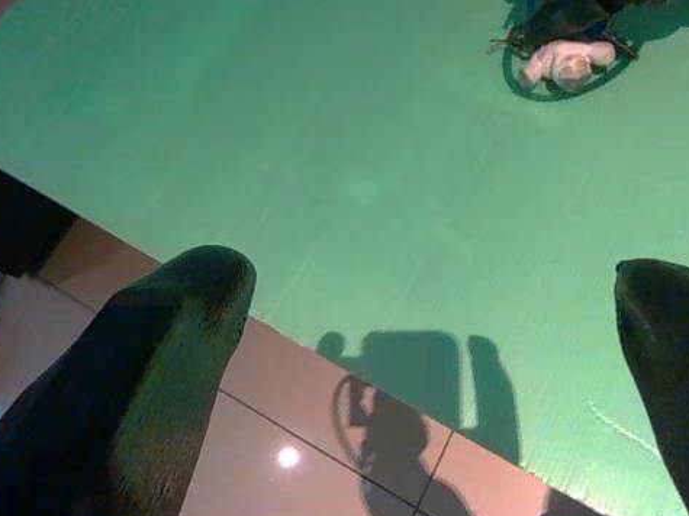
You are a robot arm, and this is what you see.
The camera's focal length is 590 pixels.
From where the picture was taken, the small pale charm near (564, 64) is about 31.7 cm away.
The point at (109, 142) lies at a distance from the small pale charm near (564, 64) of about 29.5 cm.
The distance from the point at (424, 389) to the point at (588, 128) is 16.9 cm.
